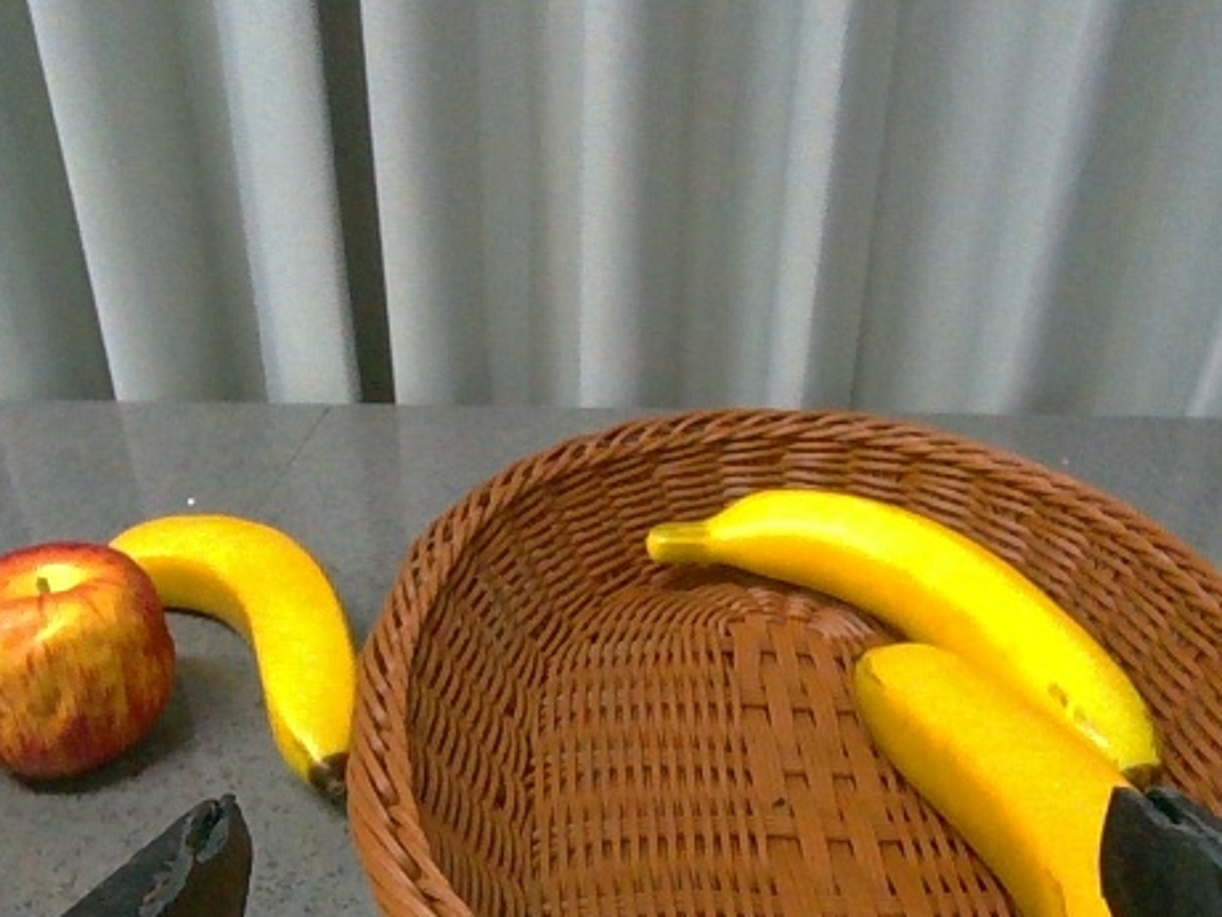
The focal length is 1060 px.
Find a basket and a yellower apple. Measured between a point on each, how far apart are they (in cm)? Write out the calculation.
Basket: pixel (642, 846), depth ≈ 30.1 cm
Yellower apple: pixel (46, 637), depth ≈ 31.7 cm
Gap across the image ≈ 18.8 cm
Depth gap = 31.7 - 30.1 = 1.6 cm
Straight-line distance = √(gap across the image² + depth gap²) = √(18.8² + 1.6²) = 18.9 cm
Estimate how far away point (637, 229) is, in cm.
60.5
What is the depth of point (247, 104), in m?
0.583
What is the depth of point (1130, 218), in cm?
60.0
